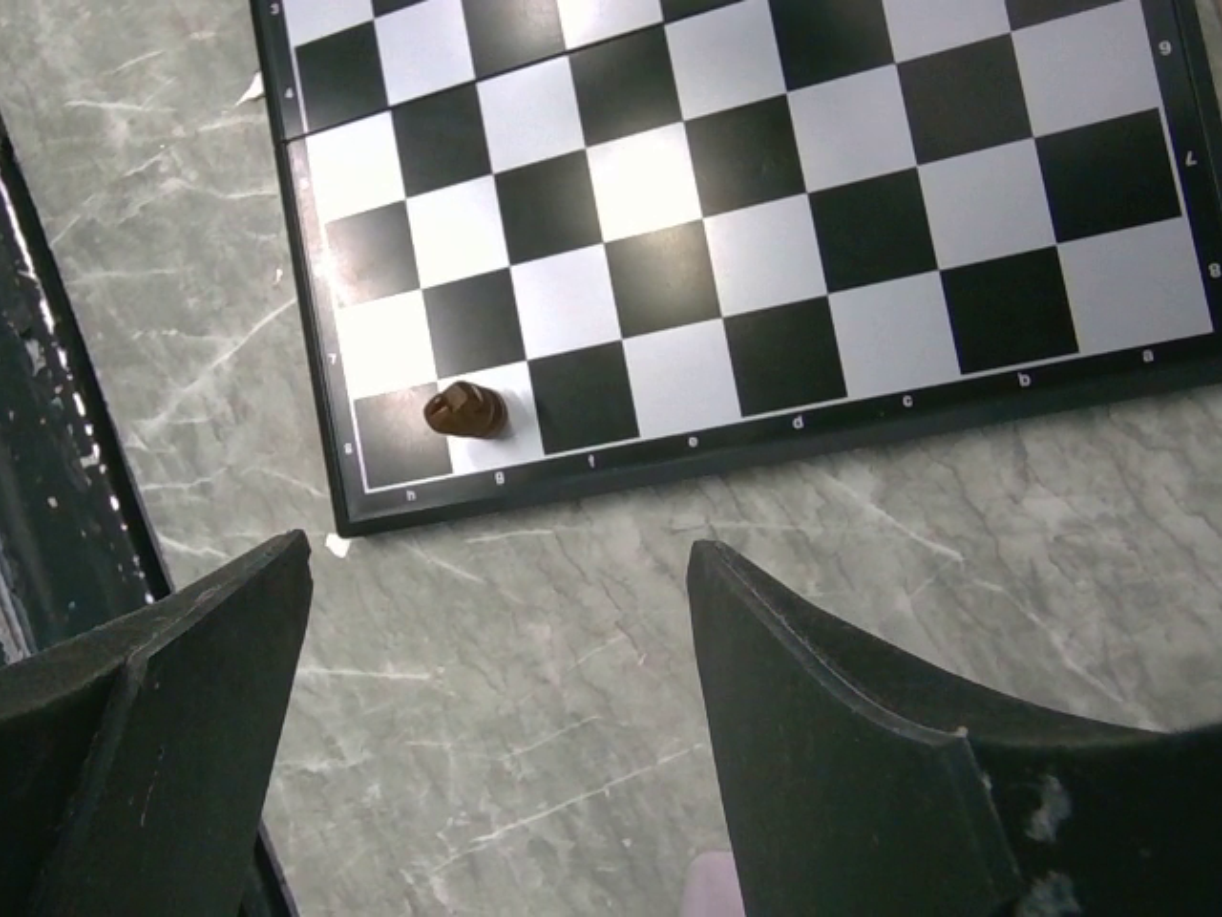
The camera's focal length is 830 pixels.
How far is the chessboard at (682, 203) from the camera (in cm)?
24.9
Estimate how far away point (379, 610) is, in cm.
30.1
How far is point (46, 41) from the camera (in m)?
0.338
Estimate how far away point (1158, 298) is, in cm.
22.7
